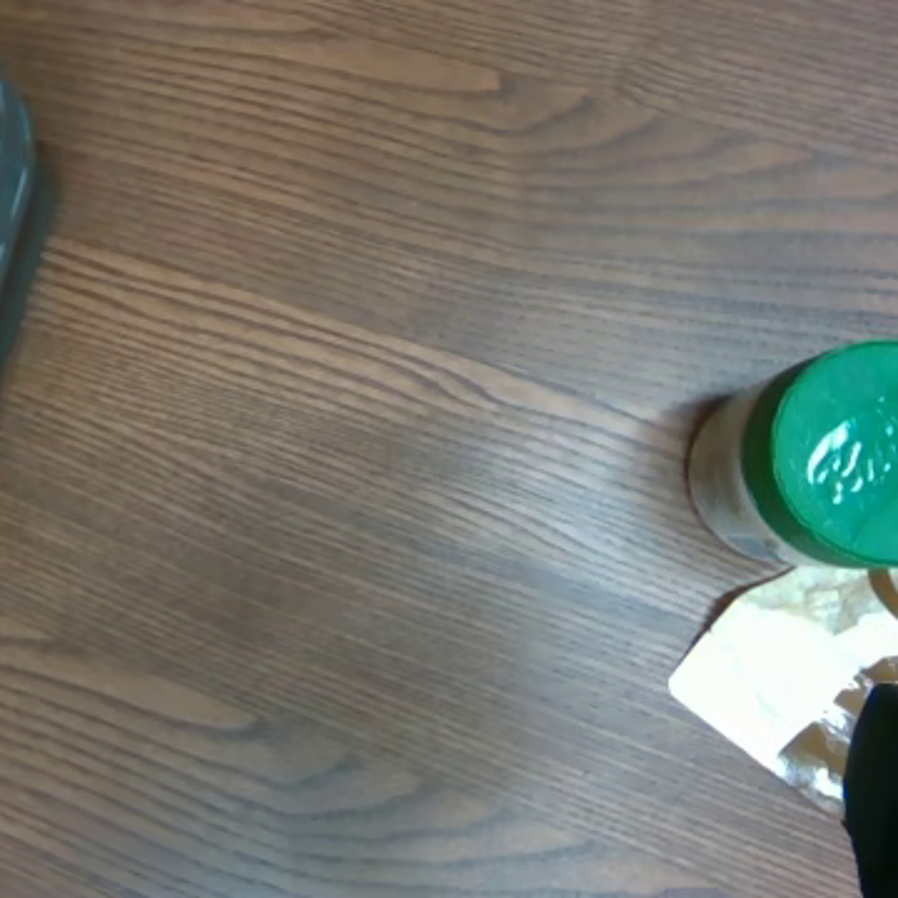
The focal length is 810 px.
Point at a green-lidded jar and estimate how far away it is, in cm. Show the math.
Position in the image: (849, 470)
Opposite edges: (851, 345), (851, 567)
Span in pixels = 567 - 345 = 222 px
Physical span ≈ 6.3 cm
Distance = focal length * physical span / span in pixels = 810 * 6.3 / 222 = 23.0 cm
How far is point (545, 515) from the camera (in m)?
0.317
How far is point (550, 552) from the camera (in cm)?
31.5
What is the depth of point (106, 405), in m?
0.343
